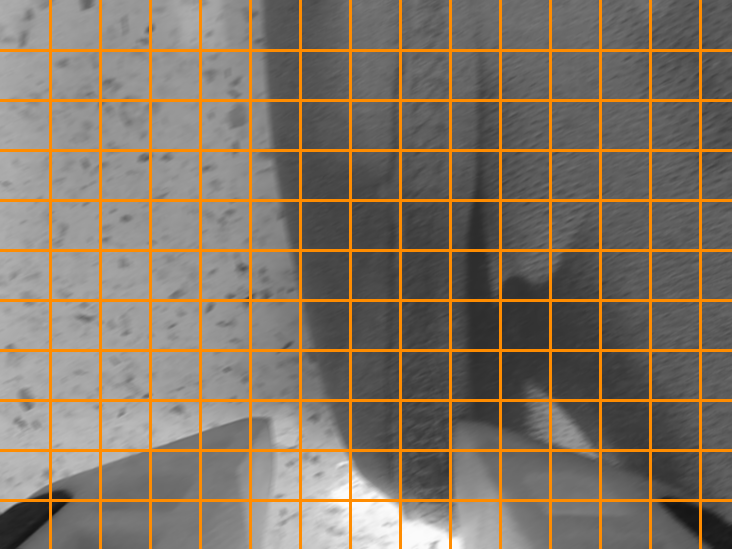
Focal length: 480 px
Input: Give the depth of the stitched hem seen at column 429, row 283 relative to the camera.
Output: 3.3 in
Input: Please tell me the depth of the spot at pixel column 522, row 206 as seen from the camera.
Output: 3.2 in
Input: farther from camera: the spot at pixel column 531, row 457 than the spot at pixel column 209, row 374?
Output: no
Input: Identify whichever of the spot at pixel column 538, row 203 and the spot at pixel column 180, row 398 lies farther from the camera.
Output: the spot at pixel column 180, row 398
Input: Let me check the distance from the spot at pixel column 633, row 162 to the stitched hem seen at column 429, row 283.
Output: 1.4 in
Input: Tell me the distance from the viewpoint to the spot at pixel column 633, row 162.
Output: 2.9 in
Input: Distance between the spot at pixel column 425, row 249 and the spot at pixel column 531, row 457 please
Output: 1.4 in
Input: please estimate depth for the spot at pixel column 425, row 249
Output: 3.2 in
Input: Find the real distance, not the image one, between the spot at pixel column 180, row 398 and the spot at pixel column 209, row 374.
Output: 0.4 in
